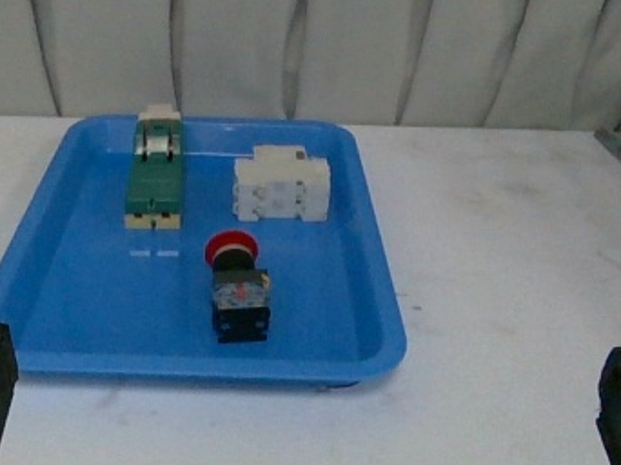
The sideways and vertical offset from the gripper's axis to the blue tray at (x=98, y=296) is 100 millimetres left and 249 millimetres down.
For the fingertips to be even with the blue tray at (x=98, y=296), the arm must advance 324 millimetres.
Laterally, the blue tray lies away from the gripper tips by 100 millimetres left.
